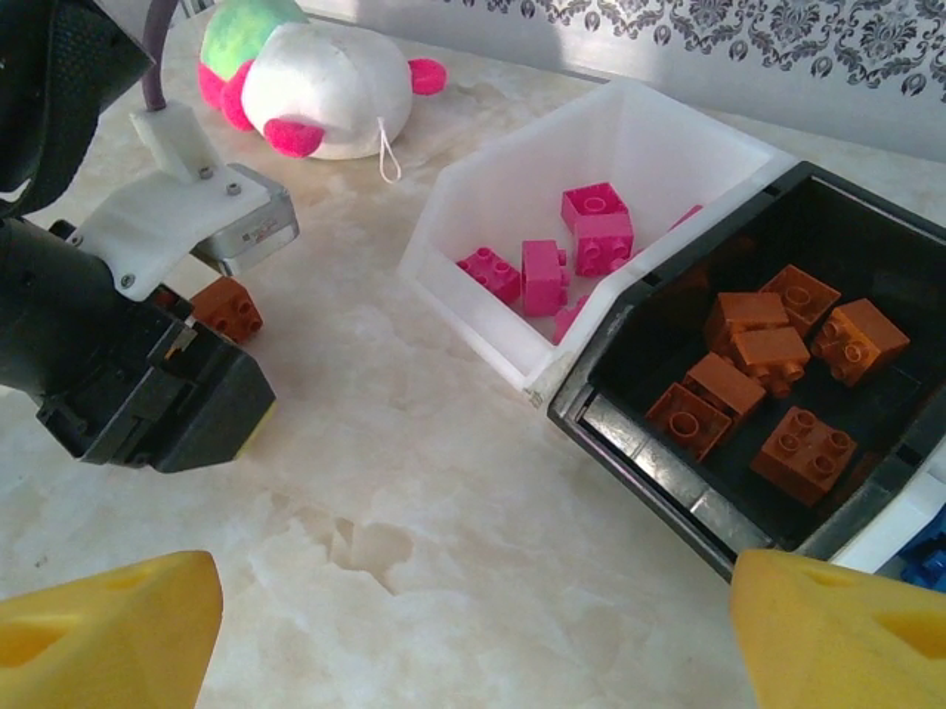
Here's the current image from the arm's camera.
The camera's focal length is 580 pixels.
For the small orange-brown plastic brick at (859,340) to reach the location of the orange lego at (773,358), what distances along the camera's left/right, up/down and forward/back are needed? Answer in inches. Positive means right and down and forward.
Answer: [-1.8, +0.3, -0.3]
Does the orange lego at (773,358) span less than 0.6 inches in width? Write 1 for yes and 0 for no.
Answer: 0
